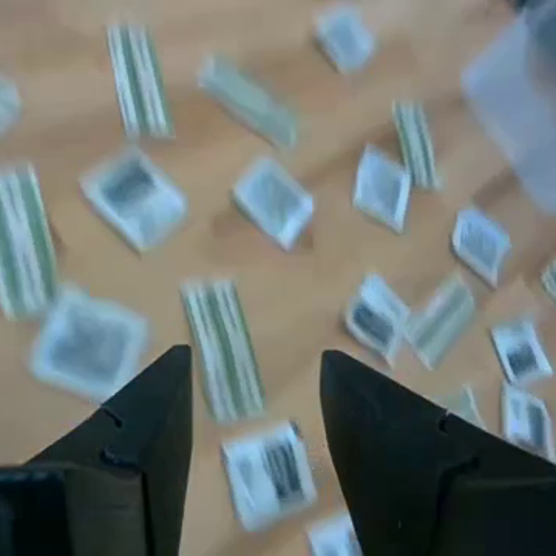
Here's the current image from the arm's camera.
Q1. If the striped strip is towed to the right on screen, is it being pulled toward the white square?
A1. no

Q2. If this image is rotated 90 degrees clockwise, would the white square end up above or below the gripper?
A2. above

